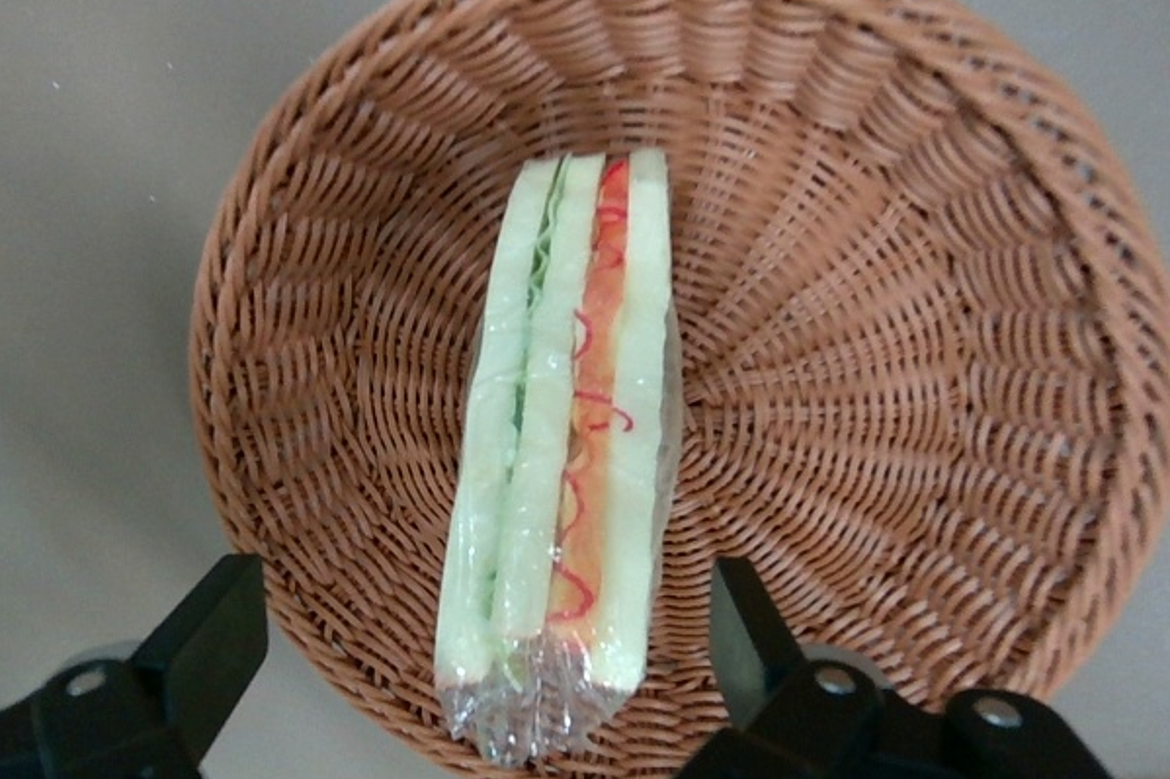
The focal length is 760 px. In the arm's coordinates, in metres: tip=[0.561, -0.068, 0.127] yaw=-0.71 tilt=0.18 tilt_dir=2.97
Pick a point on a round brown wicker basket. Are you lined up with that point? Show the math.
Round brown wicker basket: pixel (920, 284)
Where the gripper would land: (507, 533)
Error right in the picture ~ 0.117 m
Error up in the picture ~ 0.042 m
Picture right, in the arm's axes = (cos(yaw), sin(yaw)) = (cos(-0.71), sin(-0.71)) = (0.758, -0.652)
Picture up, in the arm's axes = (-sin(yaw), cos(yaw)) = (0.652, 0.758)
Move = error right * picture right + error up * picture up = 0.117 * (0.758, -0.652) + 0.042 * (0.652, 0.758) = (0.116, -0.044) m
Goal = tip + move = (0.561, -0.068) + (0.116, -0.044) = (0.677, -0.112) m
Distance to move = sqrt(0.116**2 + (-0.044)**2) = 0.124 m
Lined up (within 0.02 m)? 0.124 >= 0.02, so no
